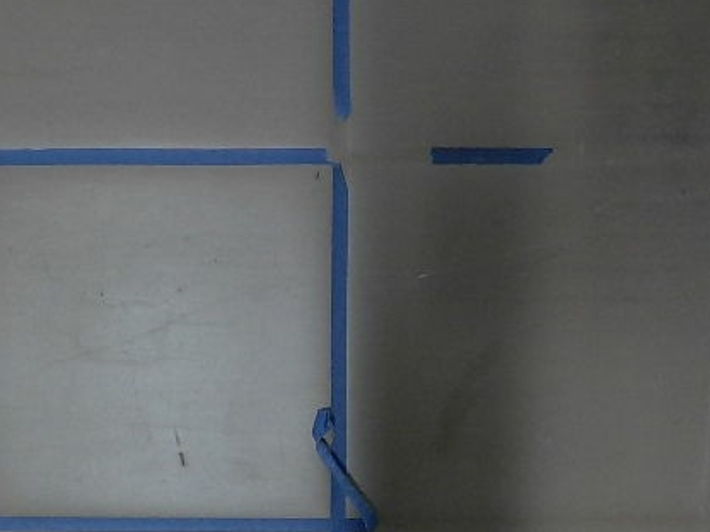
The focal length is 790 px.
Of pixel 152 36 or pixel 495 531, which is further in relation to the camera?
pixel 495 531

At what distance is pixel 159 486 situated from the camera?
0.50 m

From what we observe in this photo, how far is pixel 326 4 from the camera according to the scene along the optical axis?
0.48 metres

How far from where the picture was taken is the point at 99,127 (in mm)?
484

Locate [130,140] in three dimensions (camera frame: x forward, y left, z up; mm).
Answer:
(485, 138, 77)

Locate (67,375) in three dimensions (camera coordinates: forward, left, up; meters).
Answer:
(0.496, 0.184, -0.071)

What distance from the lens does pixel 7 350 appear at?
493 mm

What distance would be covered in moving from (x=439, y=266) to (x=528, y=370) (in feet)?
0.29

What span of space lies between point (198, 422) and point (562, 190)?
272 millimetres

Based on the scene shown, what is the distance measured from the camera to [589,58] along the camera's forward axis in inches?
19.30

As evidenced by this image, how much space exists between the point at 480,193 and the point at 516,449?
0.17 m

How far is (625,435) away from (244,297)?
26.0cm

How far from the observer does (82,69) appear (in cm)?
48.1

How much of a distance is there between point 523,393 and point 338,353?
0.12m

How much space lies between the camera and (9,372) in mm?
495

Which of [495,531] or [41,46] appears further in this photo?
[495,531]

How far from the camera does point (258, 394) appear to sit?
0.50m

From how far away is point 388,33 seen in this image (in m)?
0.48

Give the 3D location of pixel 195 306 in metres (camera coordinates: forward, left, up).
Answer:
(0.495, 0.101, -0.025)

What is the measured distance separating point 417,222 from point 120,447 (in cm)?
24.0
